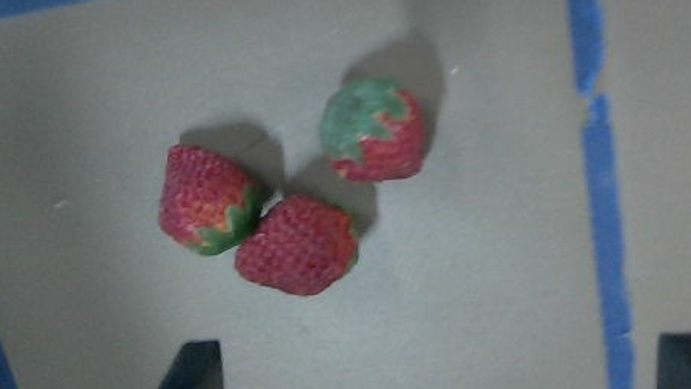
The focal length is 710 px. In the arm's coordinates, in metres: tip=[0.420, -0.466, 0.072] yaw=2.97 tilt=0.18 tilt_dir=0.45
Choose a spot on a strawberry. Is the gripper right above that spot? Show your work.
Strawberry: at (303, 248)
Spot straight below the gripper: (455, 223)
Gap right in the picture ≈ -0.045 m
Gap up in the picture ≈ 0.001 m
Picture right, in the arm's axes = (cos(yaw), sin(yaw)) = (cos(2.97), sin(2.97)) = (-0.985, 0.171)
Picture up, in the arm's axes = (-sin(yaw), cos(yaw)) = (-0.171, -0.985)
Move = gap right × picture right + gap up × picture up = -0.045 × (-0.985, 0.171) + 0.001 × (-0.171, -0.985) = (0.044, -0.009) m
Goal = tip + move = (0.420, -0.466) + (0.044, -0.009) = (0.464, -0.475) m
Distance to move = √(0.044² + (-0.009)²) = 0.045 m
Lined up (within 0.02 m)? 0.045 ≥ 0.02, so no
